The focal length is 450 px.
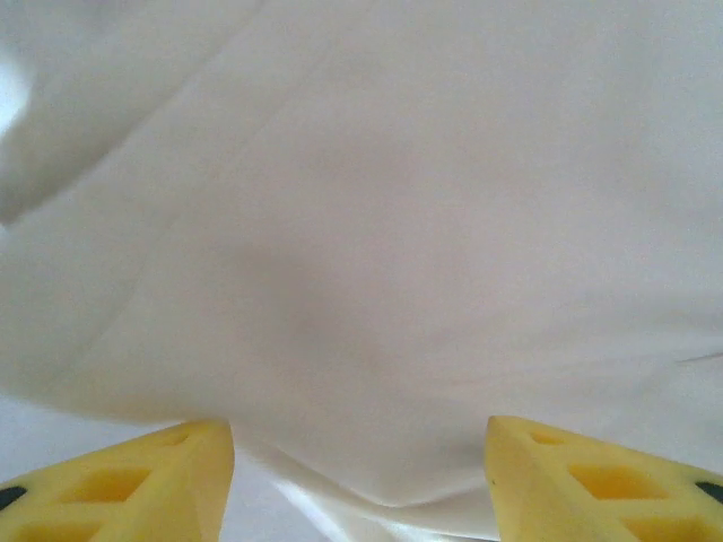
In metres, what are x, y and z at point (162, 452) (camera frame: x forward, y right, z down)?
(0.074, -0.032, 0.030)

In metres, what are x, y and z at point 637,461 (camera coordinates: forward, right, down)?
(0.070, 0.045, 0.030)

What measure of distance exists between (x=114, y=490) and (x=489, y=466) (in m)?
0.070

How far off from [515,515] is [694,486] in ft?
0.093

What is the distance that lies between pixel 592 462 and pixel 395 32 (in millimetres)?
126

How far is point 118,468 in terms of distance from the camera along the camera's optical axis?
0.070 meters

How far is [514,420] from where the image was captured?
0.085m

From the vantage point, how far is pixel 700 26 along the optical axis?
0.142 metres

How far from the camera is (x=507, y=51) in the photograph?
5.53 inches

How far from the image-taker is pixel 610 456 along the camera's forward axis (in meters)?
0.071

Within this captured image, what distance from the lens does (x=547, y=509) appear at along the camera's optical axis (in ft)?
0.216

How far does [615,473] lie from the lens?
7.0 cm

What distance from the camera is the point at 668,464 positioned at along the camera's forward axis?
0.067 m

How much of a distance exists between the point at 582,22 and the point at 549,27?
1.2 centimetres

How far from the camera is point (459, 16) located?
13.7cm

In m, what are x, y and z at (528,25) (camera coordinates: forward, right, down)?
(0.141, 0.055, -0.079)
